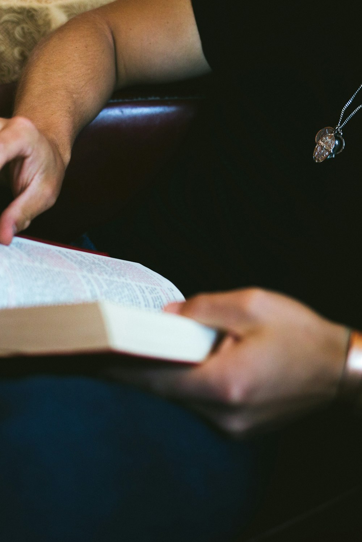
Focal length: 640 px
Operator: The pendant located at [328, 143] is less than 29 cm from camera, true?
(a) Yes (b) No
Robot: b
Operator: For this image, determine the depth of the point at [172, 415].
(a) 31.9 cm (b) 66.6 cm
Robot: a
Operator: depth of the point at [48, 454]
(a) 28.9 cm (b) 62.3 cm (c) 134.2 cm
Robot: a
Operator: What's the distance from my viewpoint to the point at [22, 141]?
(a) 84.5 cm (b) 38.5 cm (c) 17.5 cm (d) 8.0 cm
Robot: b
Operator: What's the distance between the point at [22, 141] and the pendant located at [328, 143]?
(a) 72.0 cm (b) 20.7 cm (c) 38.6 cm
Robot: b
Operator: Distance of the point at [48, 454] relative to the point at [112, 144]?
(a) 59.2 cm (b) 30.9 cm
Robot: b
Operator: Depth of the point at [112, 144] from the viewer?
(a) 53.4 cm (b) 85.0 cm
Robot: a
